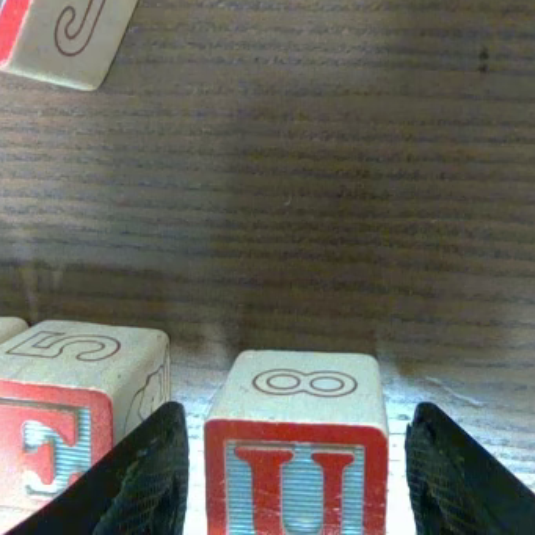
If a visual-servo error is the cube at <46, 400>'s pixel position minus the block at <297, 432>'s, does the x part of that error point right or left?
1. right
2. left
2. left
In standard pixel coordinates, does the block at <297, 432> have a smaller x-coordinate than the cube at <46, 400>?
1. no
2. yes
1. no
